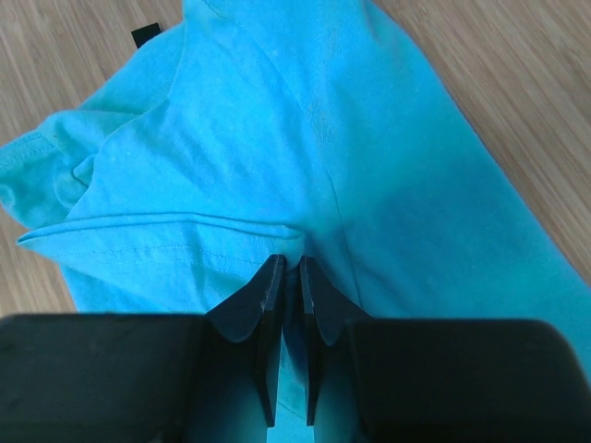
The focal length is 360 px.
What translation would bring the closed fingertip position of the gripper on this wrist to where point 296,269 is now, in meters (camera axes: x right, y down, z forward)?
(0.003, 0.003, 0.006)

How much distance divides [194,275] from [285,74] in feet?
0.328

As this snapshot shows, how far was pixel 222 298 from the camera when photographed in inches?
6.45

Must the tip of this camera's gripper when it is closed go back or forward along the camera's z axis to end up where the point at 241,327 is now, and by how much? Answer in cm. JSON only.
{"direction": "back", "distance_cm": 7.6}

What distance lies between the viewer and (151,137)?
6.88 inches

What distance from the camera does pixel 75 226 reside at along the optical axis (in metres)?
0.186

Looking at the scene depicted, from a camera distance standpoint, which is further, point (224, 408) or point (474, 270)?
point (474, 270)

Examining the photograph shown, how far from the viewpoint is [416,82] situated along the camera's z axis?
145mm

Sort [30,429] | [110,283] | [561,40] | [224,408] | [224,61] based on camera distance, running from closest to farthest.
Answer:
1. [30,429]
2. [224,408]
3. [561,40]
4. [224,61]
5. [110,283]

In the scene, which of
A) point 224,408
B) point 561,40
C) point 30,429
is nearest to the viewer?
point 30,429

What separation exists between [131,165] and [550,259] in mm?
184

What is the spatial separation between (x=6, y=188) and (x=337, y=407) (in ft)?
0.734

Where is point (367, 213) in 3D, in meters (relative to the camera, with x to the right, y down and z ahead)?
(0.030, -0.003, 0.153)

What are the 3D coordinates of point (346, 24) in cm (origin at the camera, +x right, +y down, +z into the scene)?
(2.1, -8.2, 15.0)

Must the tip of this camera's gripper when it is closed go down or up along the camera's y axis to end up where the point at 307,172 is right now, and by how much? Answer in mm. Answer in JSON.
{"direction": "up", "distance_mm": 39}

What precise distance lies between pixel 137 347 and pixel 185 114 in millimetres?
163

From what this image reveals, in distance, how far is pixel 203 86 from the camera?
176mm

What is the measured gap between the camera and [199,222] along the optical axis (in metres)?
0.169

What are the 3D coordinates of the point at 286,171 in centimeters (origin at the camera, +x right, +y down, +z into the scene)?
(-0.4, -2.2, 15.9)

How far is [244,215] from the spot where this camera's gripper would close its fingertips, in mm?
33

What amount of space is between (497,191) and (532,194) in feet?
0.041

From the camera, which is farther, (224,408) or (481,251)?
(481,251)

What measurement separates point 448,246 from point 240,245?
8.8 centimetres

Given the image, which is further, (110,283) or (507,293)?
(110,283)

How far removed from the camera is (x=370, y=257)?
153 millimetres

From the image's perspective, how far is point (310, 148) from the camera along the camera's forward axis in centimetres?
15.7

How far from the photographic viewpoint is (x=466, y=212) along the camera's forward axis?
0.143 m
